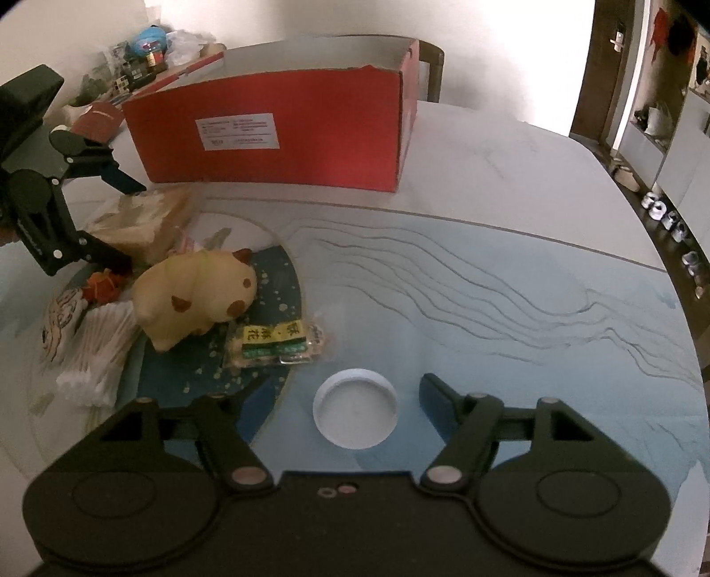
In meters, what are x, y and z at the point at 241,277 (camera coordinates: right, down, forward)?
(-0.059, -0.014, 0.178)

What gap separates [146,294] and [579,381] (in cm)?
25.3

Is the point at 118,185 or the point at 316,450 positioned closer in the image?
the point at 316,450

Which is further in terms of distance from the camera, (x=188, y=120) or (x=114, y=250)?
(x=188, y=120)

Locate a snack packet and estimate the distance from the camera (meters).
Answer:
(275, 341), 0.166 meters

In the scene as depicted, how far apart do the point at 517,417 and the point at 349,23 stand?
120.5cm

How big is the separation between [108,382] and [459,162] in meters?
0.354

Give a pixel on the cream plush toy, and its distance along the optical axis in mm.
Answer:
(195,297), 164 mm

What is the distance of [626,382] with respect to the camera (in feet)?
0.501

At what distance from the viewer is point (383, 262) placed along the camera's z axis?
0.728 feet

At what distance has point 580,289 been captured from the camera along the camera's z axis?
0.200m

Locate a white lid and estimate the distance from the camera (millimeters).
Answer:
(355, 408), 143 millimeters

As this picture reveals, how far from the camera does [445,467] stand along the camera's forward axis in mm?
59

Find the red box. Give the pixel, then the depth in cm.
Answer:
(275, 133), 24.3 cm

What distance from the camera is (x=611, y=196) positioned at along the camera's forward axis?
0.275m

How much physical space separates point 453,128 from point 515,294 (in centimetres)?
26.5

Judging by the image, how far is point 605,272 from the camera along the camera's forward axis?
208mm

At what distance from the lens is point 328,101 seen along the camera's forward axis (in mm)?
211

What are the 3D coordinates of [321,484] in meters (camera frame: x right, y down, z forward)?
(-0.005, 0.034, 0.055)

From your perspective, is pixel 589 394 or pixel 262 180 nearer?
pixel 589 394

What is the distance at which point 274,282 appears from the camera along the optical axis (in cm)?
21.6
